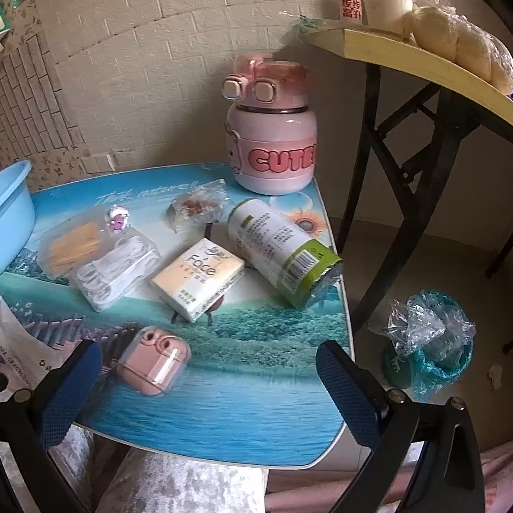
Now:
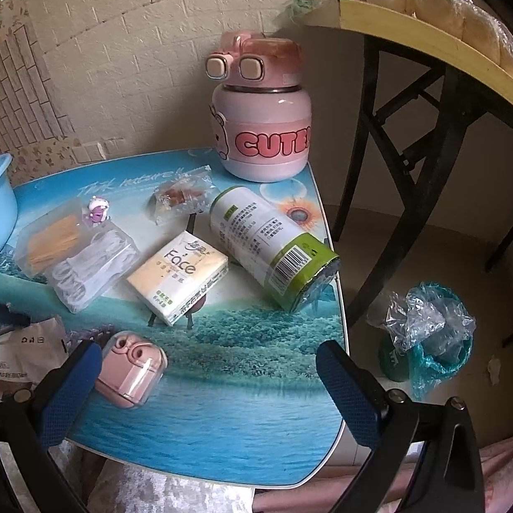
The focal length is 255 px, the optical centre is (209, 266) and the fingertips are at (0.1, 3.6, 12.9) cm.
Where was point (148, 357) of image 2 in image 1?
[175, 348]
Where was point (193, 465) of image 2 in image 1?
[215, 448]
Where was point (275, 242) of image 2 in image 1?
[287, 247]
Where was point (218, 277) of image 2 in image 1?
[235, 279]
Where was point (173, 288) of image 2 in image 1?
[196, 288]
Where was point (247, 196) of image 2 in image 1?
[261, 207]
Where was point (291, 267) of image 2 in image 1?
[301, 268]
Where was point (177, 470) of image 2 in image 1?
[199, 454]
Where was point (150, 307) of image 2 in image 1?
[174, 305]
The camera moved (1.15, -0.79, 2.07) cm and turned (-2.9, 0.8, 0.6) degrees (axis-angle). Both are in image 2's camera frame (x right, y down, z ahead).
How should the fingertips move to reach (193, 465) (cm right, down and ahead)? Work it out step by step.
Same point in image 1: (215, 448)
Lens distortion: too large to triangulate
Depth by eye ~ 11.3 cm
Right of the camera ~ -0.9 cm
Down from the camera ~ 11.4 cm
Offset = (right, down, depth) - fingertips = (-0.9, 11.4, 11.3) - (0.1, 3.6, 12.9) = (-1.0, 7.8, -1.6) cm
Is that point where the fingertips would close? no
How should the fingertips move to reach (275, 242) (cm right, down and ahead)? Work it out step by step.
Same point in image 1: (287, 247)
Lens distortion: small
With the camera's turn undone = (287, 247) rotated by (2.9, -0.8, -0.6) degrees = (283, 233)
Disparity in y = 233 - 242 = -9 px, too small to triangulate
Depth by eye ~ 14.8 cm
Right of the camera ~ 4.0 cm
Down from the camera ~ -1.4 cm
Offset = (right, down, depth) - fingertips = (4.0, -1.4, 14.8) - (0.1, 3.6, 12.9) = (3.9, -5.0, 1.9) cm
Is that point where the fingertips would close? no
